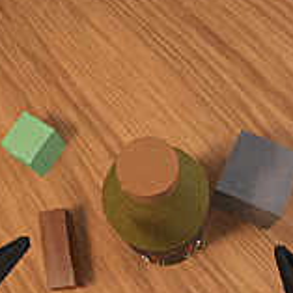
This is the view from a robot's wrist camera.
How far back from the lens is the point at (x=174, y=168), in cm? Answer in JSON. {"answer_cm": 17.7}
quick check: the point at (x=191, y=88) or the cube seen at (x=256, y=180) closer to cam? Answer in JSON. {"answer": "cube seen at (x=256, y=180)"}
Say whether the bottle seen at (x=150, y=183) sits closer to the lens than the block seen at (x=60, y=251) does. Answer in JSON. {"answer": true}
